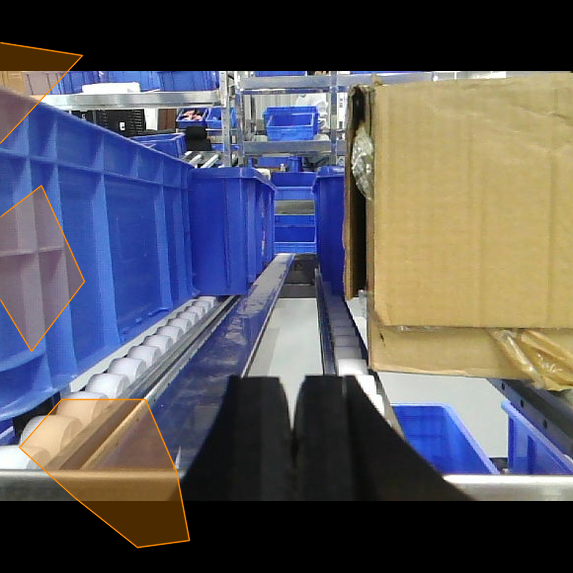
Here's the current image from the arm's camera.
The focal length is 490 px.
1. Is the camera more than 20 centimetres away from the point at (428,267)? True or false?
True
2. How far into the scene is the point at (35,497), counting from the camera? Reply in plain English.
Roughly 20.2 centimetres.
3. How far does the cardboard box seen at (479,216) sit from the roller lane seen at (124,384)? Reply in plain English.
Approximately 26.2 centimetres.
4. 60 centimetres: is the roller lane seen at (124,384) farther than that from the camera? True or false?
False
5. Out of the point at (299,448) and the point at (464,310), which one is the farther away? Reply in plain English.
That's the point at (464,310).
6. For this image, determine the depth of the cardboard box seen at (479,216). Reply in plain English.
That's 31.3 centimetres.
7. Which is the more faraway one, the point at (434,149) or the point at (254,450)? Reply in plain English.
The point at (434,149) is further.
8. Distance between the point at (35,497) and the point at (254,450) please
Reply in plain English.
approx 16.3 centimetres
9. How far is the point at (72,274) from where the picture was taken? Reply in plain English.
Depth: 31.1 centimetres.
